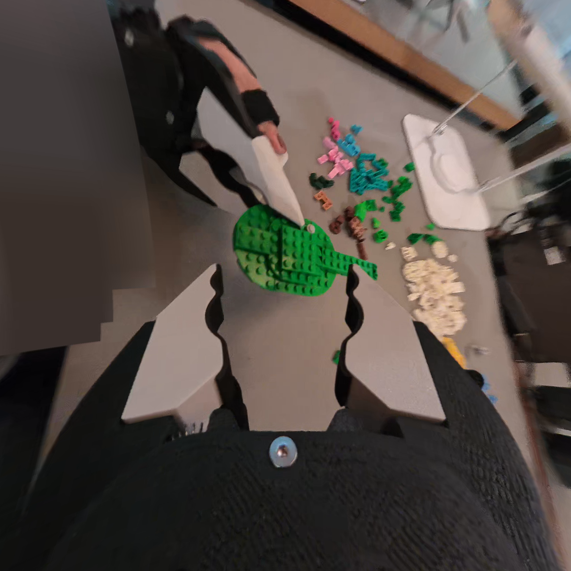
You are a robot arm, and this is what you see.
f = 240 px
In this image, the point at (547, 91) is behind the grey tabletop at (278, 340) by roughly 2.2 inches.
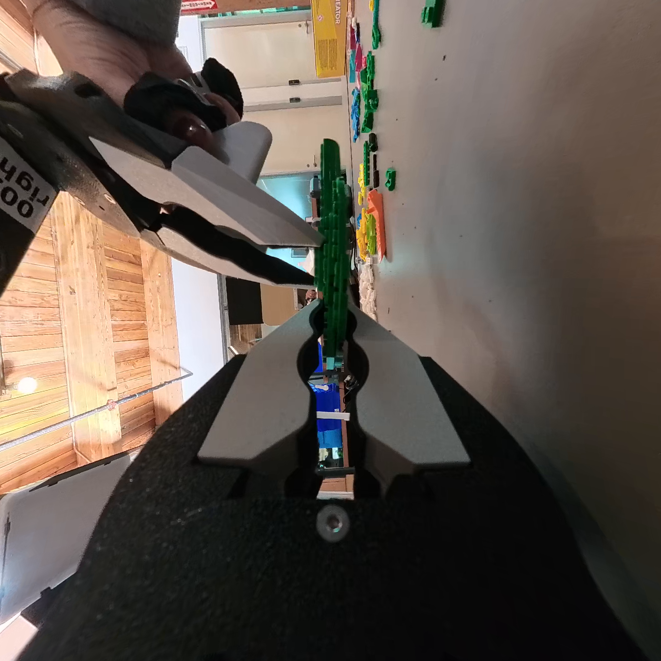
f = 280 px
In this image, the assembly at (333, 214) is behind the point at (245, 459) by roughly 1.9 inches.
